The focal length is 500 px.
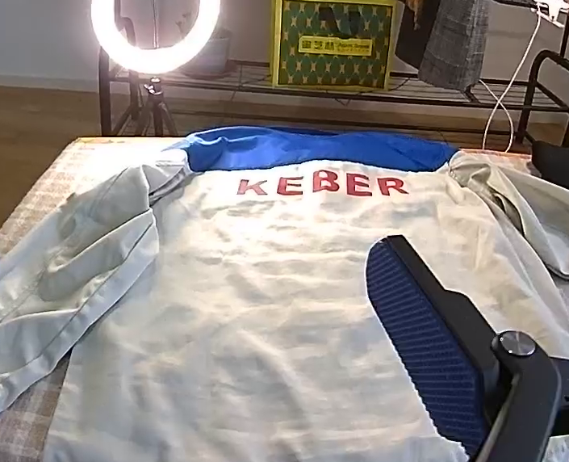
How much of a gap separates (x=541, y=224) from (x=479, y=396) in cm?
72.0

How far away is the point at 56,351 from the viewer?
444 mm

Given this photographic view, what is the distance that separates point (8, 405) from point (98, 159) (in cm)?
51.0

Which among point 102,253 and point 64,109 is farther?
point 64,109

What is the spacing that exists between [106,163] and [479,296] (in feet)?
2.017

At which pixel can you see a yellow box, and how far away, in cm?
(336,39), 125.8 cm

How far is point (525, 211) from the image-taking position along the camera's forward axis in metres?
0.660

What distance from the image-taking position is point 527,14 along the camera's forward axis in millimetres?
1663

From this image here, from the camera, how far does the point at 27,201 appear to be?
680 mm

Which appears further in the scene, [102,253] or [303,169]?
[303,169]

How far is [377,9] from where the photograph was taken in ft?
4.022

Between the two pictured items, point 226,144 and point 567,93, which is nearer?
point 226,144

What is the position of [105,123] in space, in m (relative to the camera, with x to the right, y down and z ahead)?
(-0.508, -0.297, 1.318)

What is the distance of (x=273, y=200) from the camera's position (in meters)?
0.703

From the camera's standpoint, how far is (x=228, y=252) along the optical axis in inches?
23.82

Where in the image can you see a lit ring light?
(156, 5)

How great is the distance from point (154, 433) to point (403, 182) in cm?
53.4

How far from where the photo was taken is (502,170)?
74.8 cm

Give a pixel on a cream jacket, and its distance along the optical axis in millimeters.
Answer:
[255, 302], 539 millimeters

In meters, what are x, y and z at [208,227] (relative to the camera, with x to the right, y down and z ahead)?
(-0.098, -0.004, 0.640)
